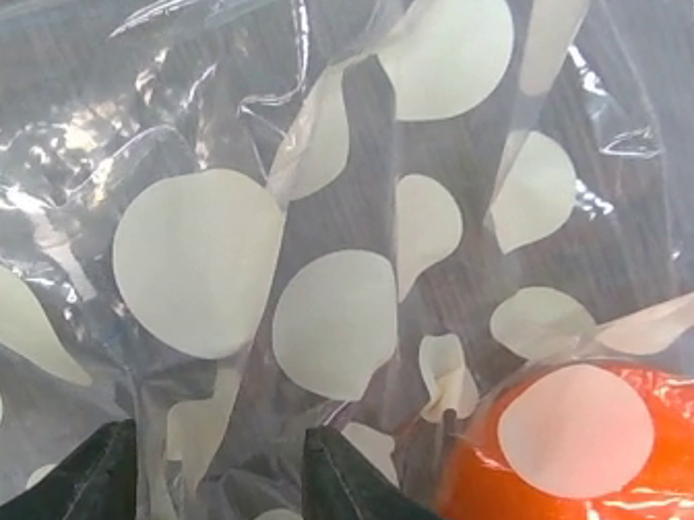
Input: Please say distance from gripper finger tip until the orange fruit.
1. 3.6 cm
2. 7.5 cm
Output: 2
